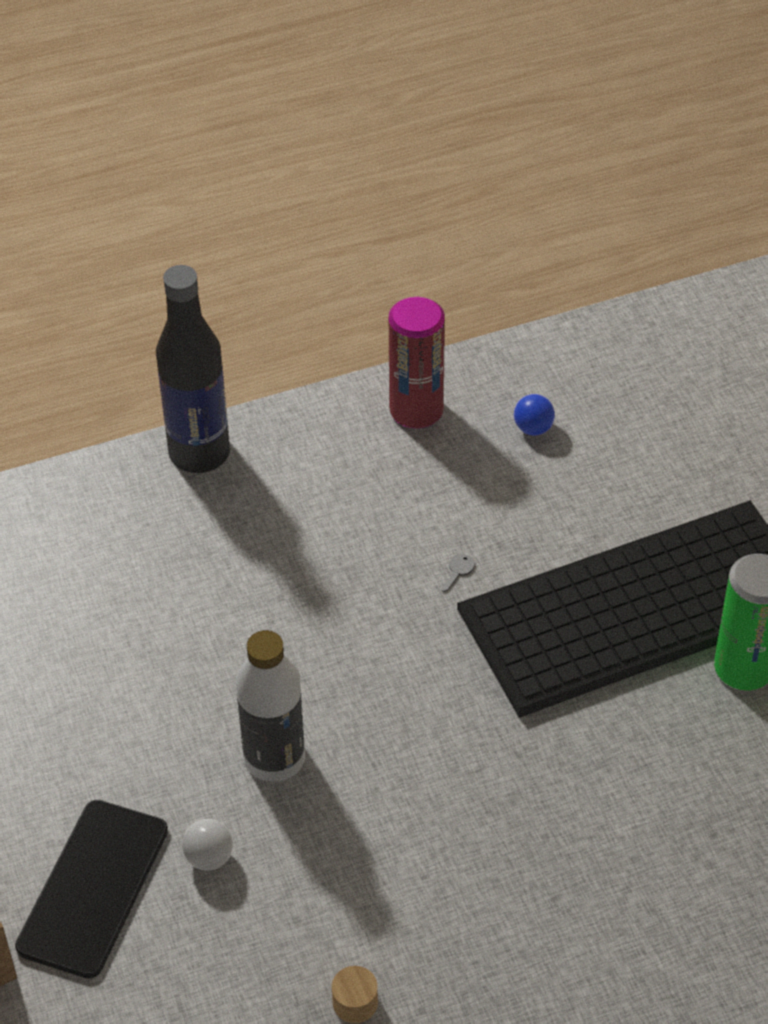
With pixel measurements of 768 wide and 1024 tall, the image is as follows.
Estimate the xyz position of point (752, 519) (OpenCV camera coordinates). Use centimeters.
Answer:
(34.1, 0.7, 208.1)

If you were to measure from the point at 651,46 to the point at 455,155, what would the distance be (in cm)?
45.7

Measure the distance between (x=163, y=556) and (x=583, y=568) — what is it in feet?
1.27

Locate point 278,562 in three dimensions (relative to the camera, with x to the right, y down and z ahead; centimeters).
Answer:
(-9.7, 4.7, 207.6)

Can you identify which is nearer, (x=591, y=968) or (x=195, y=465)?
(x=591, y=968)

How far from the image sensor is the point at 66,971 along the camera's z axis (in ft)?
5.92

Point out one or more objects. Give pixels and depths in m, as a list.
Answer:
- can (416, 361): 2.103 m
- keyboard (613, 610): 2.017 m

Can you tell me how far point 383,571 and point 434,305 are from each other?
0.25 m

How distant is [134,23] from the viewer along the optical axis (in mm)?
4070

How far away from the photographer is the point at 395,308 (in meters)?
2.10

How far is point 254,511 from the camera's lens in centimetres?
211.5

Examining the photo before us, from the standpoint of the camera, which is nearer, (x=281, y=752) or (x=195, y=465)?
(x=281, y=752)

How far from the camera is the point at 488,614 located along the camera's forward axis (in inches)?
79.37

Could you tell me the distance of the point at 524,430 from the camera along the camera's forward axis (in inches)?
84.88

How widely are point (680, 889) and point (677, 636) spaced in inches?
9.74

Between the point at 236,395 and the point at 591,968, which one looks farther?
the point at 236,395

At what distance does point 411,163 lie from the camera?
12.534ft

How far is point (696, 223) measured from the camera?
3.72 m
